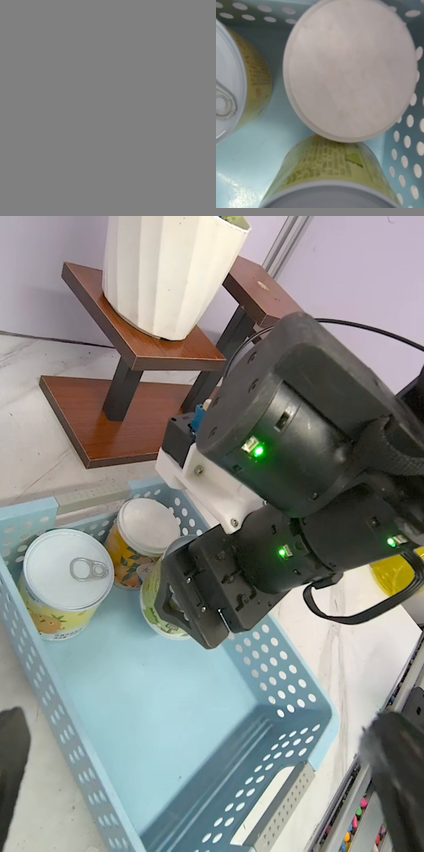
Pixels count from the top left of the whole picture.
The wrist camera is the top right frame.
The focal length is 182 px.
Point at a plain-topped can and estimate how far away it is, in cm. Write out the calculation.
Location: (350, 65)
Endpoints: (284, 83), (415, 51)
Size in the image = √((415 − 284)² + (83 − 51)²) = 135 px
True size ≈ 6.4 cm
Depth = focal length × true size / size in the image = 182 × 6.4 / 135 = 8.6 cm
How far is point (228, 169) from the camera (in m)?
0.165
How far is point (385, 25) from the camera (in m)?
0.083
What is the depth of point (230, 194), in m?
0.169
